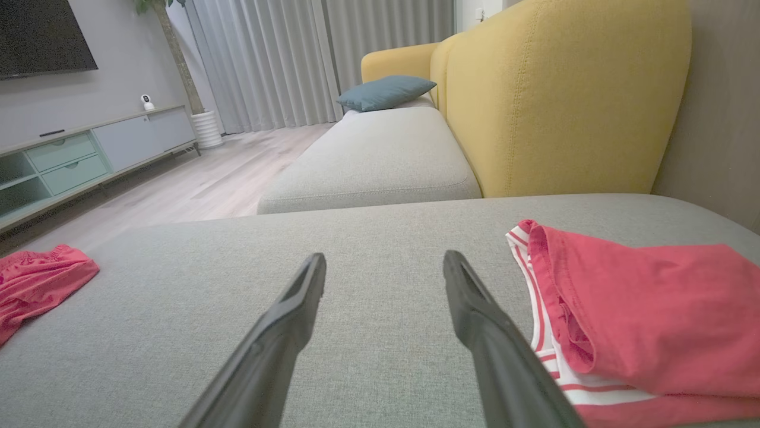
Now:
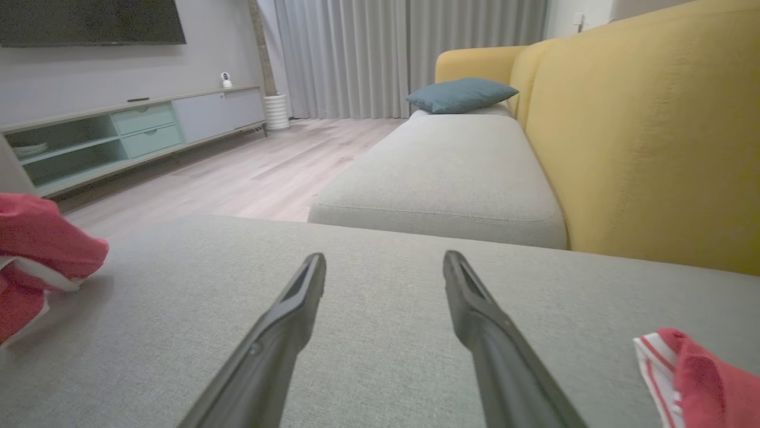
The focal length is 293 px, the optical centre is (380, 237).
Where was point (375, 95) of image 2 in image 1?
[307, 102]
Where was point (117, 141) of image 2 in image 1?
[36, 179]
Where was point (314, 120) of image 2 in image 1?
[249, 133]
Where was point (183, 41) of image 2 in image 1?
[93, 67]
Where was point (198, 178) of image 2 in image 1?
[132, 206]
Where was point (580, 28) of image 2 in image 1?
[481, 22]
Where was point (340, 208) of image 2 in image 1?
[286, 201]
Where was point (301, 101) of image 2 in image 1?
[232, 116]
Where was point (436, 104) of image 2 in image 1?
[365, 102]
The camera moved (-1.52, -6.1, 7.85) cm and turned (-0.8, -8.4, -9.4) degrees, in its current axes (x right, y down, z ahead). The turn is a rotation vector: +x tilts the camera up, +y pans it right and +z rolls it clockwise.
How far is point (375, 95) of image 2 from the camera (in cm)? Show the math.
Match in image 1: (307, 102)
Lens distortion: small
With the camera's turn undone = (307, 102) rotated by (0.8, 8.4, 9.4) degrees = (374, 93)
Disparity in y = 93 − 95 = -2 px, too small to triangulate
Depth ≈ 361.3 cm
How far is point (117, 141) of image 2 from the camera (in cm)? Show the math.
Match in image 1: (36, 179)
Lens distortion: too large to triangulate
Depth ≈ 181.1 cm
